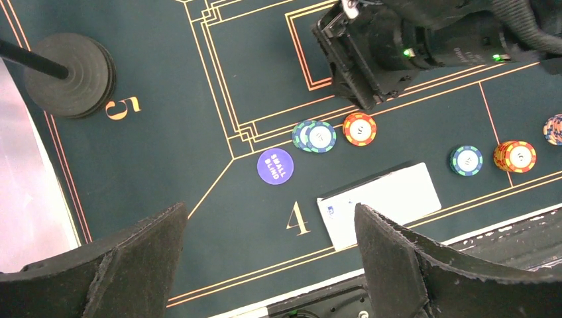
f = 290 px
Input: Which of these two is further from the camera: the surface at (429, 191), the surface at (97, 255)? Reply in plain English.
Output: The surface at (429, 191) is deeper.
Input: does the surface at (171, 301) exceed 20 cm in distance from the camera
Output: Yes
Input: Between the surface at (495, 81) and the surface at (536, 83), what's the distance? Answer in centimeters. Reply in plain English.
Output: Straight line: 5.6 cm.
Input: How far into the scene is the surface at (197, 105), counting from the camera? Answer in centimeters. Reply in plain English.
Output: Somewhere near 37.4 cm.
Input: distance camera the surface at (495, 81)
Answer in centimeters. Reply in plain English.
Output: Estimated at 38.0 cm.
